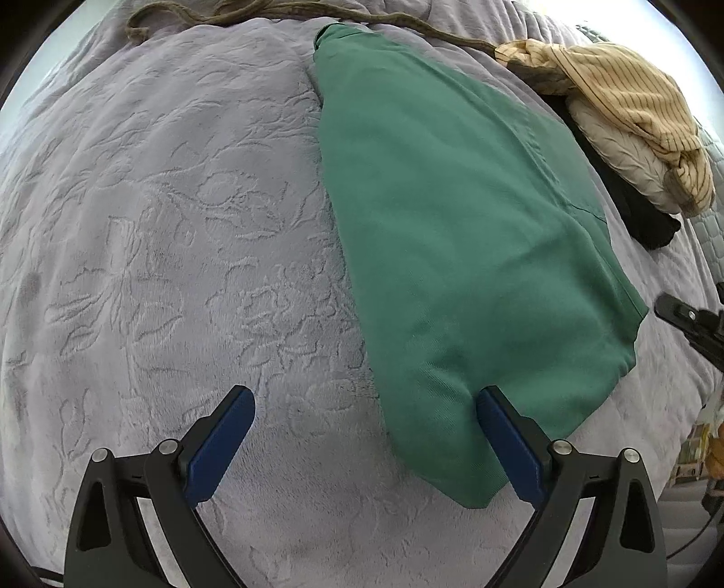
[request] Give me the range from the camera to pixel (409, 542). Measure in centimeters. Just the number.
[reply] 12.9
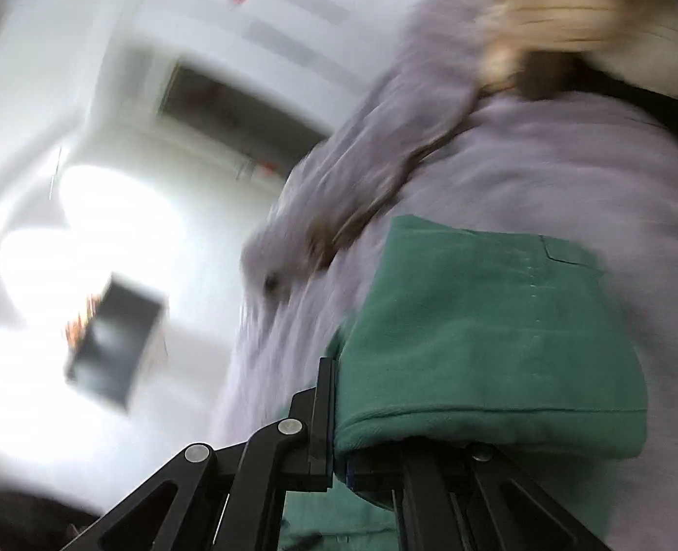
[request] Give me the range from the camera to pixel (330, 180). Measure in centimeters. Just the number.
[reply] 68.2
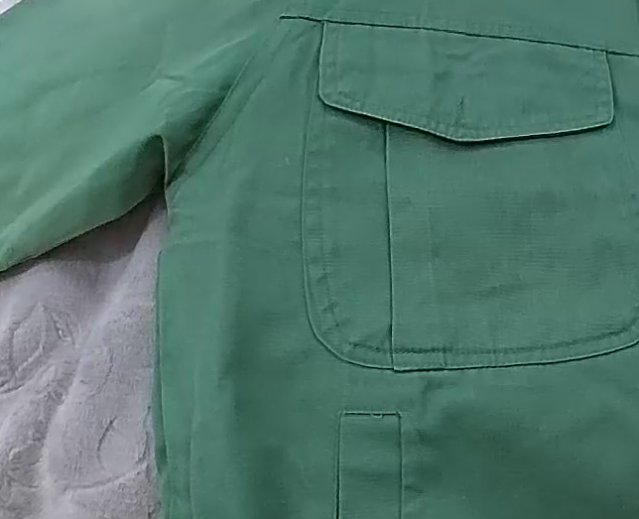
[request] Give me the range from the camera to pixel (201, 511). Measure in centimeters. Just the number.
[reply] 21.6
